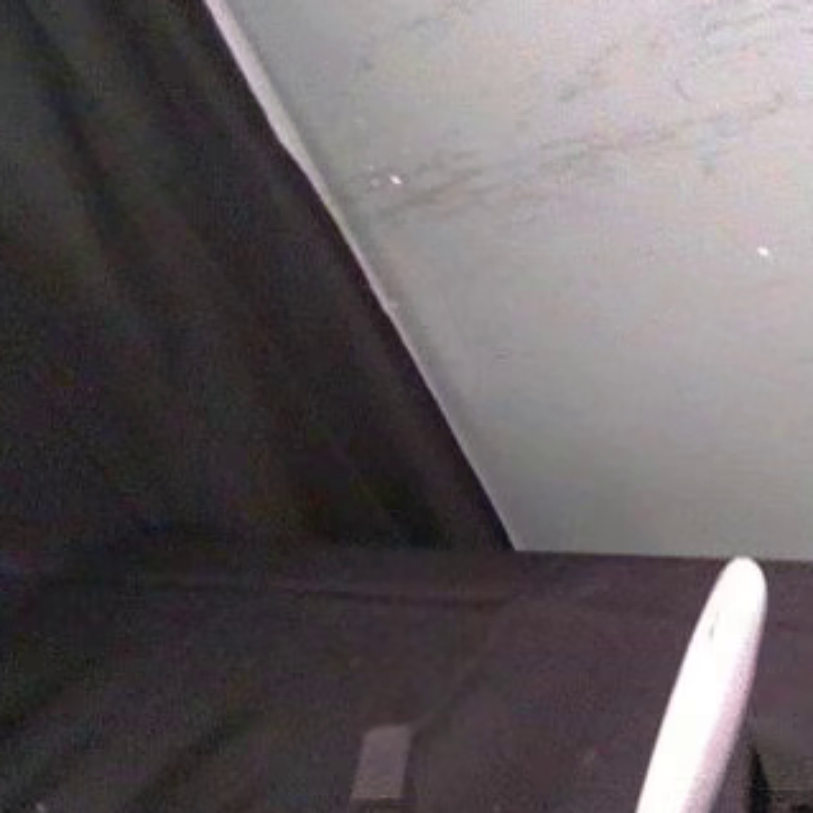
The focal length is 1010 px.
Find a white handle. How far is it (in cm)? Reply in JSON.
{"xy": [707, 704], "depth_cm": 15.8}
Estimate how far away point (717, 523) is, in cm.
91.7
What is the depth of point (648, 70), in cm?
71.0
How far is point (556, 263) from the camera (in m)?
0.86
